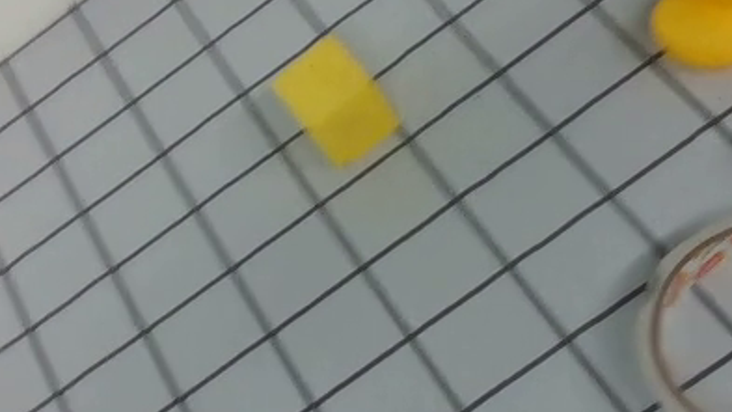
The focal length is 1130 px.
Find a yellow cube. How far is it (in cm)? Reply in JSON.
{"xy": [326, 88], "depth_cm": 47.5}
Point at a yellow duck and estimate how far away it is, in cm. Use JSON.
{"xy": [719, 13], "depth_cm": 43.4}
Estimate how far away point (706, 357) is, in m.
0.401
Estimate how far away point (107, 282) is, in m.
0.523
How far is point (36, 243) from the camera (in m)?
0.550
